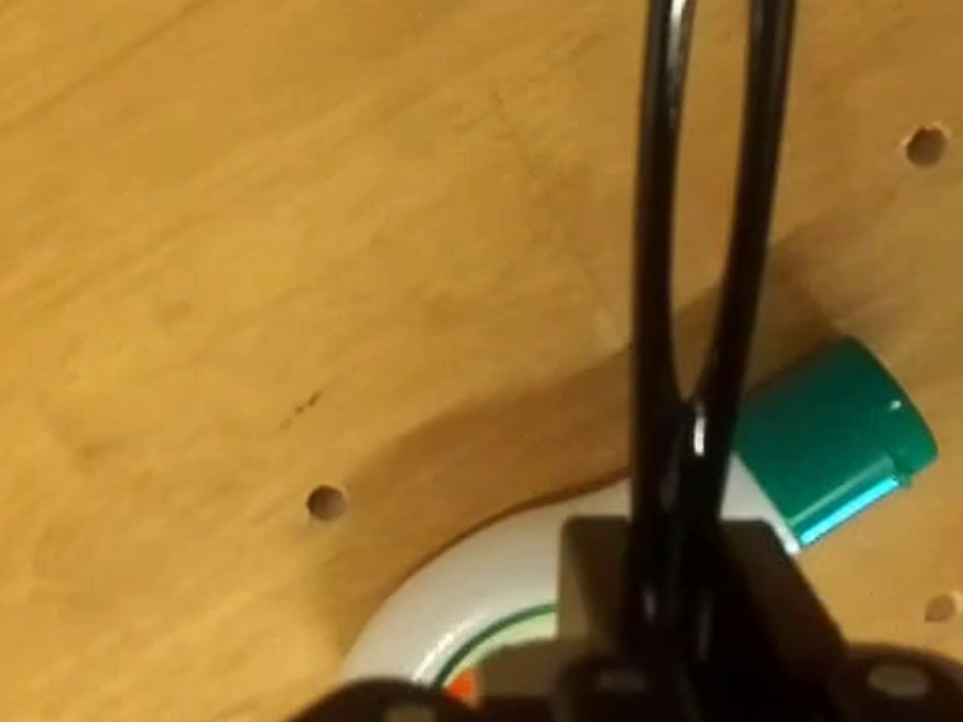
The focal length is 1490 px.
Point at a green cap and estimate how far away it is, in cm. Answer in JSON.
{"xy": [836, 447], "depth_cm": 33.2}
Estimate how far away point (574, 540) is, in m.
0.163
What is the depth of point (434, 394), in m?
0.346
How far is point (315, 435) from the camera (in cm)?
34.5
